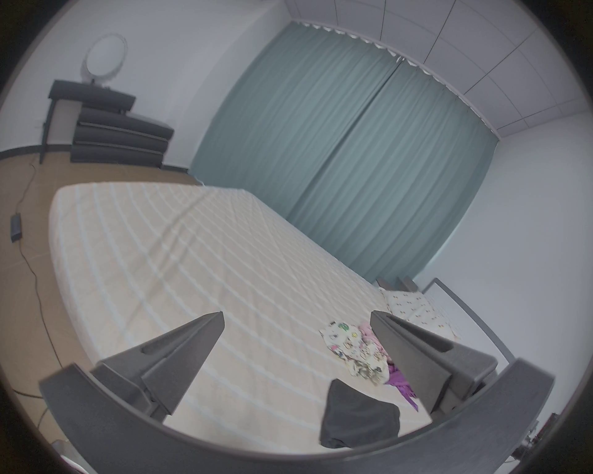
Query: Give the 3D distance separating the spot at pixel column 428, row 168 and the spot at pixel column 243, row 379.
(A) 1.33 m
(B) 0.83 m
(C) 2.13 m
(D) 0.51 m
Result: C
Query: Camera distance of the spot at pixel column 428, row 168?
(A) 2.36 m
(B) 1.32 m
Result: B
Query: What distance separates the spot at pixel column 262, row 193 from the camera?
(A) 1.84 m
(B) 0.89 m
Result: A
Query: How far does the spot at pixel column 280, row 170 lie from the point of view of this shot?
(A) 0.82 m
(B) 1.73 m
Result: B
